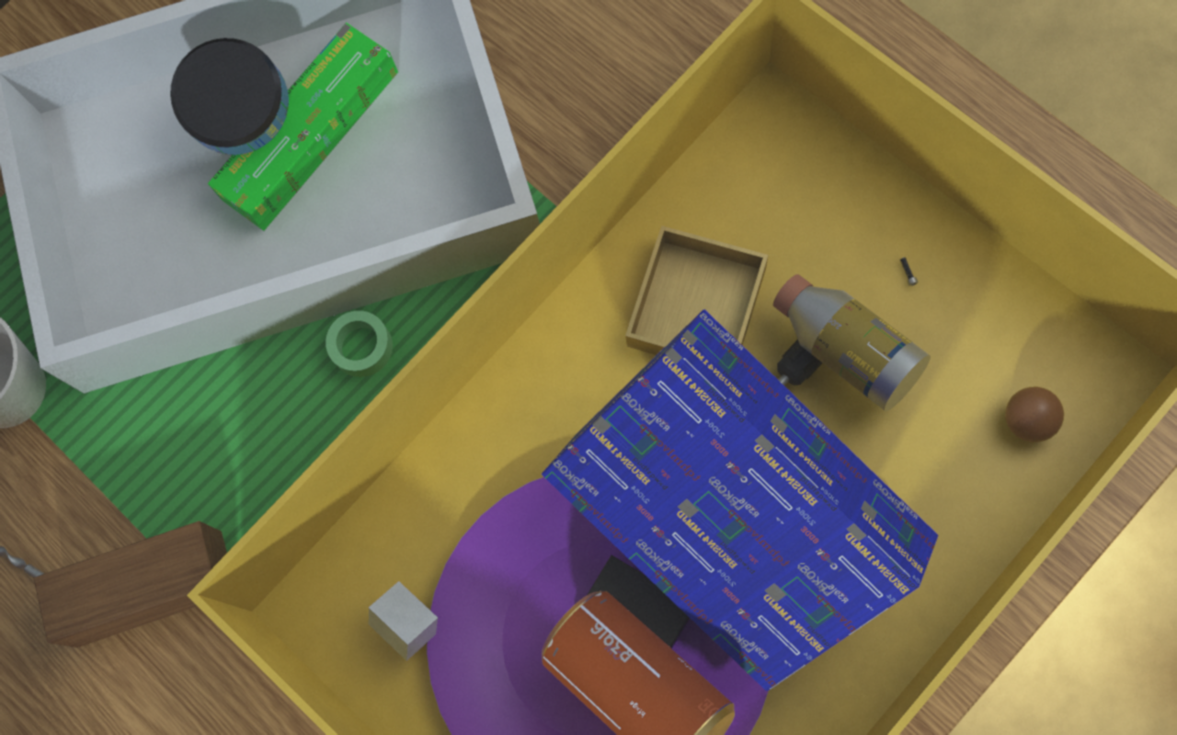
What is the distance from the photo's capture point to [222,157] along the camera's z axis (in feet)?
3.69

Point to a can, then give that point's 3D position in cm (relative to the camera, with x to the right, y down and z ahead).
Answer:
[229,96], at (-27.3, -20.7, 105.1)

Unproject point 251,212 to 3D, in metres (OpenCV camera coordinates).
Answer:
(-0.261, -0.120, 1.070)

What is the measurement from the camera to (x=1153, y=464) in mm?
1009

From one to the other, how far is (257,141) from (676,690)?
0.52 m

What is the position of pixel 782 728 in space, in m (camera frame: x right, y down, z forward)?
(0.137, 0.255, 0.976)

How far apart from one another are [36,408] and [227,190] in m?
0.23

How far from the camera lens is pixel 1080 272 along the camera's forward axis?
3.318 ft

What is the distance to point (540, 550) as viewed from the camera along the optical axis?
1016 millimetres

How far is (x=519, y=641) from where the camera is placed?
1.00 meters

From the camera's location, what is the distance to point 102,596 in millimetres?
985

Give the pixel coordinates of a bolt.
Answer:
(908,273)

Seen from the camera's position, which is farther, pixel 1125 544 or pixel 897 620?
pixel 1125 544

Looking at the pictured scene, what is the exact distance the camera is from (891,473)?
3.340 feet

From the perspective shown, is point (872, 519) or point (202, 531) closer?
point (872, 519)

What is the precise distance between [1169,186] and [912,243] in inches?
33.37

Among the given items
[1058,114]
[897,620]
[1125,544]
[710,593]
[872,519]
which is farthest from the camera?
[1058,114]

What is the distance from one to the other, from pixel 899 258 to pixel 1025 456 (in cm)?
17.6

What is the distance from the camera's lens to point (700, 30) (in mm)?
1129
